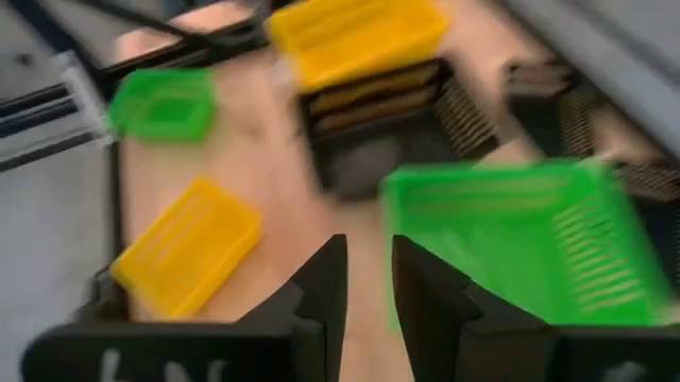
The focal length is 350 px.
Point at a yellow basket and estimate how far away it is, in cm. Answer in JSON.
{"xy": [173, 268], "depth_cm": 46.4}
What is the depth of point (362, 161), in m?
0.336
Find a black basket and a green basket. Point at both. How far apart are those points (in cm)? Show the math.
Black basket: pixel (390, 120), depth ≈ 35.5 cm
Green basket: pixel (162, 110), depth ≈ 61.7 cm
Offset across the image ≈ 38.0 cm
Depth offset = 61.7 − 35.5 = 26.2 cm
Total distance = √(offset across the image² + depth offset²) = √(38.0² + 26.2²) = 46.2 cm
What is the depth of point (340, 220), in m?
0.471
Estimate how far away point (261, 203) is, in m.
0.501
